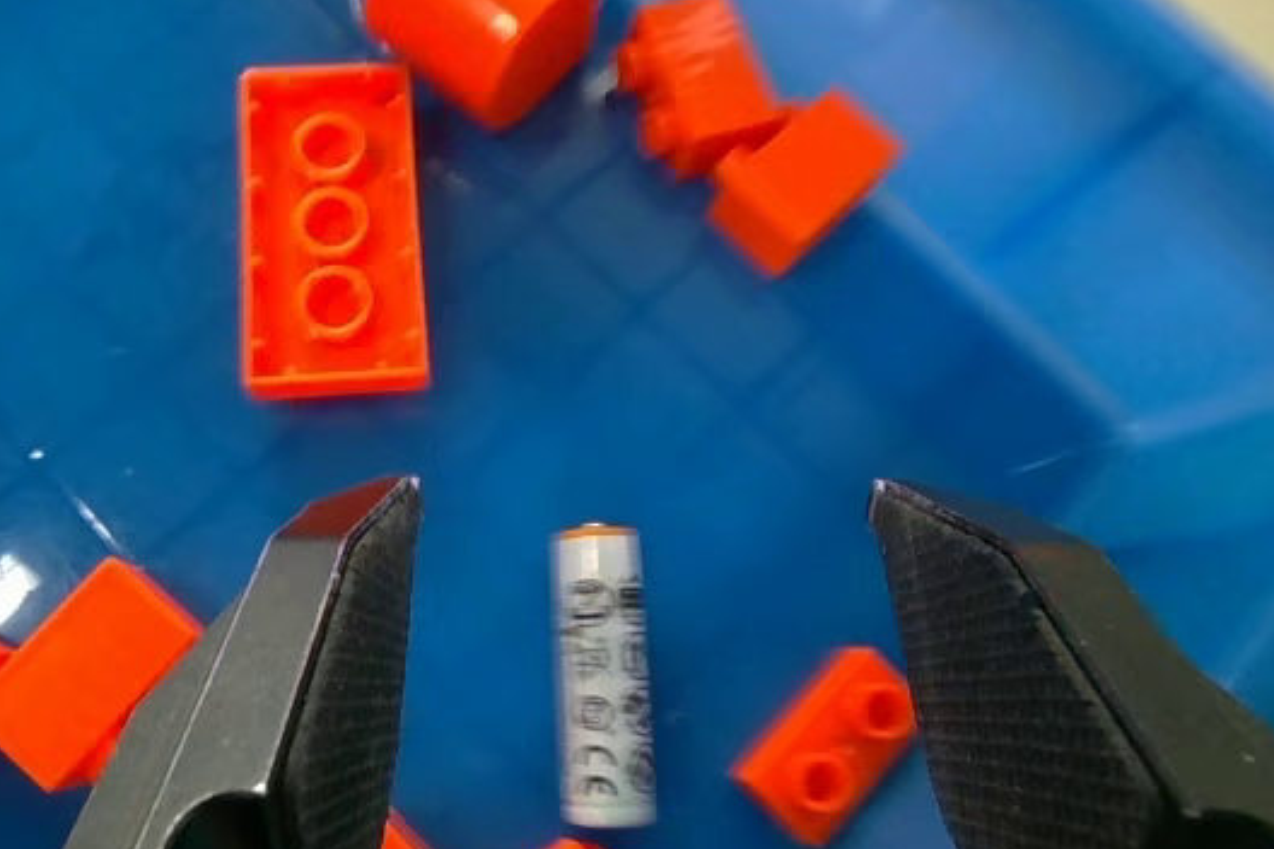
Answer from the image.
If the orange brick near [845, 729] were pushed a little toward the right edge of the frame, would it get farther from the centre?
yes
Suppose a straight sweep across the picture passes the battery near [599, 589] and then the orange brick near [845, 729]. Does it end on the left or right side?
right
